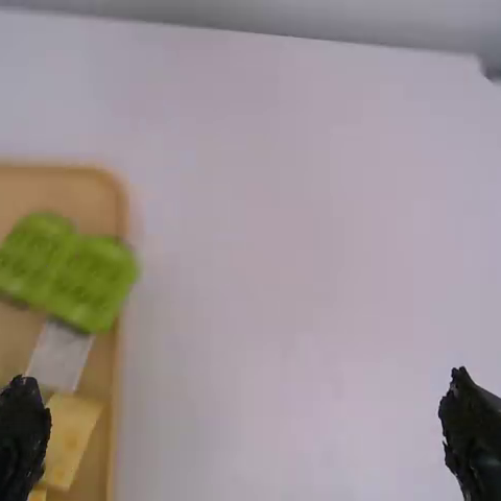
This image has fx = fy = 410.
[request] Does the left half of the photo contain more or less of the green block located at (63, 270) than the right half?
[reply] More.
[request] Trimming the image upward from its lower edge, which of the yellow block located at (69, 439) or the green block located at (63, 270) is the last to be trimmed off?
[reply] The green block.
